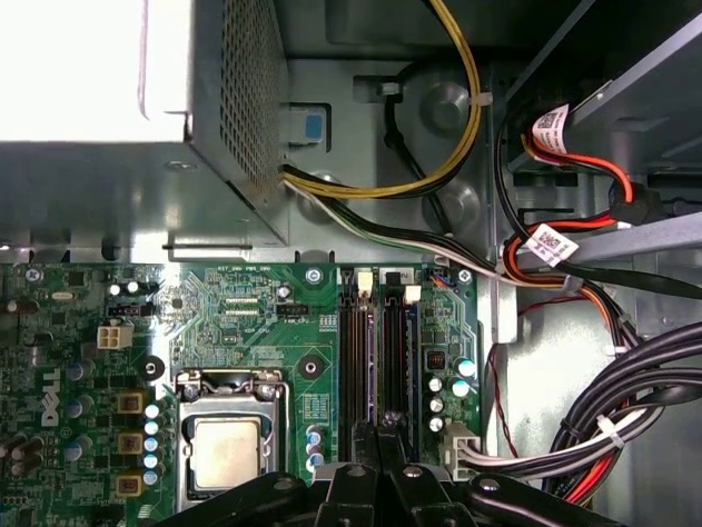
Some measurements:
| depth reading for pixel <381, 205> | 224 millimetres. |
| point-to-point distance pixel <285, 29>–the processor socket at <229, 447> | 195 millimetres. |
| viewer distance to the processor socket at <229, 447> | 198 millimetres. |
| pixel <326, 247> distance from viewpoint | 222 millimetres. |
| pixel <285, 29> depth from viewpoint | 206 millimetres. |
